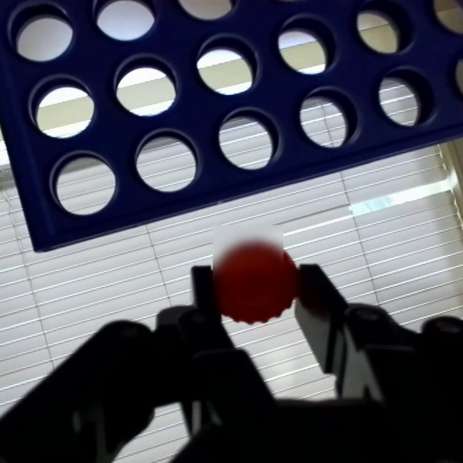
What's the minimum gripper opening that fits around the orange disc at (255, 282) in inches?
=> 1.1 inches
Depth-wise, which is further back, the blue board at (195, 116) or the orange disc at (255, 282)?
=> The blue board
